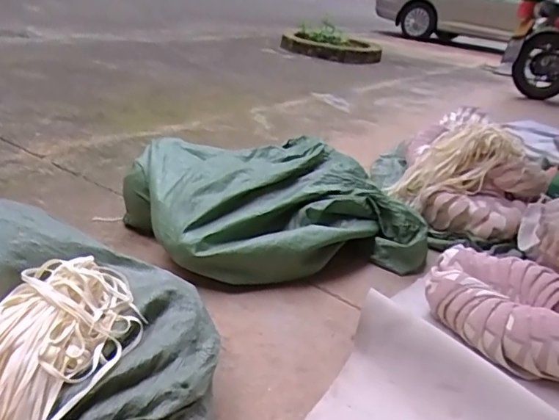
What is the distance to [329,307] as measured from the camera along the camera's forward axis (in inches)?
49.42

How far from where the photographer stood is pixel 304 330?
1.15m

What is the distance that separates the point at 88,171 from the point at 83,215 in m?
0.34

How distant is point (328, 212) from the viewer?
1.45 metres

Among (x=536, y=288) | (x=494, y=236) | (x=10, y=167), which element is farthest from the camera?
(x=10, y=167)

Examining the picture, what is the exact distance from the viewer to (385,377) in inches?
39.48

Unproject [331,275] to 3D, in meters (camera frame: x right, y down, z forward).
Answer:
(0.141, 0.179, 1.349)

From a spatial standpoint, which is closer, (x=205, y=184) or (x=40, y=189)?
(x=205, y=184)

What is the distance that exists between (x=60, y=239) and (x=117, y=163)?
133.5 cm

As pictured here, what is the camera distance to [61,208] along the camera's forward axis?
5.235ft

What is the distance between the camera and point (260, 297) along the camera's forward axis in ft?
4.05

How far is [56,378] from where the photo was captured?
63.6 cm

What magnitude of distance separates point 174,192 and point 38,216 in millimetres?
508

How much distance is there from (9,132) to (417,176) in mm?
1811

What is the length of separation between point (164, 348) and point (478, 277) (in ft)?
2.84

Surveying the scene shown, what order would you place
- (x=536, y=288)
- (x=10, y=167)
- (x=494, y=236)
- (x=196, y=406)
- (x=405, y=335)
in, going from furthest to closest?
1. (x=10, y=167)
2. (x=494, y=236)
3. (x=536, y=288)
4. (x=405, y=335)
5. (x=196, y=406)

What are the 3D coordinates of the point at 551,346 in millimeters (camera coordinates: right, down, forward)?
(580, 292, 1057)

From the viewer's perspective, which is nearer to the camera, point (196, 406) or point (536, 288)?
point (196, 406)

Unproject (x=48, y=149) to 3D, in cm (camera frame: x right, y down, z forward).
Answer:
(-97.6, -25.6, 209.4)

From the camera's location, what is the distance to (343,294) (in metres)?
1.30

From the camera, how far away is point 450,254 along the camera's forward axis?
52.53 inches

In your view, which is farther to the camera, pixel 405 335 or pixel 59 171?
pixel 59 171

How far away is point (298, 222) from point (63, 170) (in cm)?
99.8
